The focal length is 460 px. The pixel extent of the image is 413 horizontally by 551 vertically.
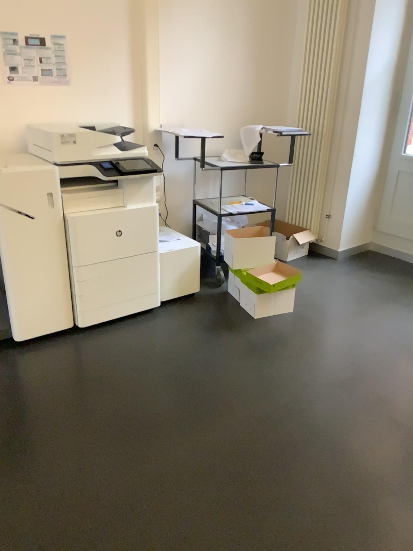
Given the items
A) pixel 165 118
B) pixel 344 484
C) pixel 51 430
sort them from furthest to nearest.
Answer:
pixel 165 118
pixel 51 430
pixel 344 484

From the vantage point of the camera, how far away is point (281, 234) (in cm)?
422

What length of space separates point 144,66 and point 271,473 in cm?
278

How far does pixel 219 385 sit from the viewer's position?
239 cm

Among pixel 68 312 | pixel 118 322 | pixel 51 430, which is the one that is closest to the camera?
pixel 51 430

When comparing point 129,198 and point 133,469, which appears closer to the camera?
point 133,469

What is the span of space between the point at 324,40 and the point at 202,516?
353 cm

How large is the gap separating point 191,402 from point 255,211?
5.68ft

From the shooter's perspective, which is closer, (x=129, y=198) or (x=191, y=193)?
(x=129, y=198)

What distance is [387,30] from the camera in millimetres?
3652

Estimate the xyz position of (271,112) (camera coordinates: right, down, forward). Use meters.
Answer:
(0.60, -1.46, 4.21)

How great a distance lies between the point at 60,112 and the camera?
3.07 metres

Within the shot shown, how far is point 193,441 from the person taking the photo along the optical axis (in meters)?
2.00

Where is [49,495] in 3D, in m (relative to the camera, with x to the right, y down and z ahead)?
(-0.59, 0.85, 1.73)

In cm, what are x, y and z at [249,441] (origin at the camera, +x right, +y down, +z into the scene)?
(19, 76, 201)

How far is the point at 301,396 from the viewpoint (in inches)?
91.1

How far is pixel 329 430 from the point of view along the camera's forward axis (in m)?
2.08

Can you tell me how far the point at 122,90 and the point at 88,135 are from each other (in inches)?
28.9

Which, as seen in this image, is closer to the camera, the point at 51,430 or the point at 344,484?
the point at 344,484

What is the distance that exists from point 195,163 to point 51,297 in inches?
68.2

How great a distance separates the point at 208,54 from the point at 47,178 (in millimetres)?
1906

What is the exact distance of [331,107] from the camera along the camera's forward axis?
3.80m

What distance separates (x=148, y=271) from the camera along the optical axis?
2967mm
